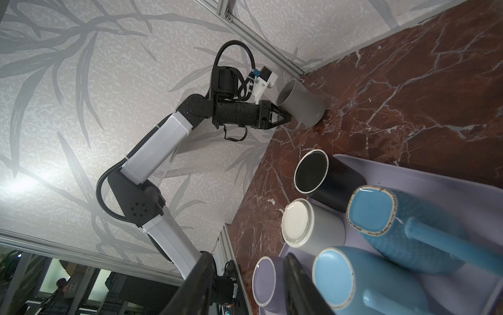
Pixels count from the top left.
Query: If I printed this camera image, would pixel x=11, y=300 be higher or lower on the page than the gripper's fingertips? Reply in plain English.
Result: Pixel x=11, y=300 is lower in the camera image.
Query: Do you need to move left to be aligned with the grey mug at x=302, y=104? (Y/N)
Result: N.
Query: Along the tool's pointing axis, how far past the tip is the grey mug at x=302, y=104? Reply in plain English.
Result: The along-axis distance from the fingertips to the grey mug at x=302, y=104 works out to 41.4cm.
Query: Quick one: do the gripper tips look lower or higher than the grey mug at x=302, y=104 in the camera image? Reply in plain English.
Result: In the camera image, the gripper tips appear lower than the grey mug at x=302, y=104.
